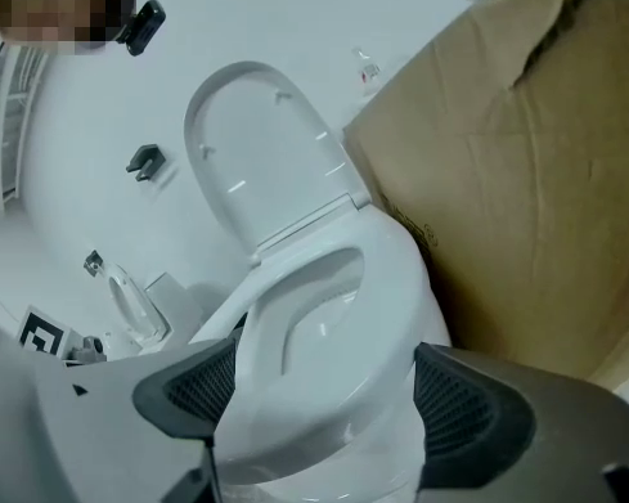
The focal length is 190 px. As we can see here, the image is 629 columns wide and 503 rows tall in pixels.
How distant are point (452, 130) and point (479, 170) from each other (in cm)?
3.2

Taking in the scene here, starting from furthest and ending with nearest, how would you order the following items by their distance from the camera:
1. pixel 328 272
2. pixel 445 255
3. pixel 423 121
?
pixel 328 272 → pixel 445 255 → pixel 423 121

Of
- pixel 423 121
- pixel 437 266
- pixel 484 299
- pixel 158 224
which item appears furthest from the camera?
pixel 158 224

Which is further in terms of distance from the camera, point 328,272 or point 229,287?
point 229,287

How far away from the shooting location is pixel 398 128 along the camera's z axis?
18.3 cm

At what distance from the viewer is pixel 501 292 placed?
11.6cm

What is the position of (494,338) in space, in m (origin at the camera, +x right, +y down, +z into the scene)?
(0.185, 0.091, 0.145)

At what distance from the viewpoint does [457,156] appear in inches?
4.20

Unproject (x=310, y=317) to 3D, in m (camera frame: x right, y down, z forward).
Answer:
(-0.011, 0.172, 0.495)

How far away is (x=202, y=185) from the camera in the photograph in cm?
48.7

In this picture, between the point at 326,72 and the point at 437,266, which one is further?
the point at 326,72

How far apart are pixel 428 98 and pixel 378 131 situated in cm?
16.8

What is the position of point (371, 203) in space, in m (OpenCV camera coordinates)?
(0.138, -0.117, 0.457)

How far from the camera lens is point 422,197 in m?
0.21

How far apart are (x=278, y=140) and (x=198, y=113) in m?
0.27

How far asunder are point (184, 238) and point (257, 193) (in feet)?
2.22

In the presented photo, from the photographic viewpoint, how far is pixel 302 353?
0.43 m

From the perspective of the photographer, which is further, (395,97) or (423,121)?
(395,97)

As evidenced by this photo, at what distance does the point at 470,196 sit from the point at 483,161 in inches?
1.40

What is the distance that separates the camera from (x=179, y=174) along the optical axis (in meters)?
0.77

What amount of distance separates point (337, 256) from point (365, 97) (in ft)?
1.23

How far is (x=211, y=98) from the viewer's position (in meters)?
0.44

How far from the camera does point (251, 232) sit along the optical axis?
55.6 cm
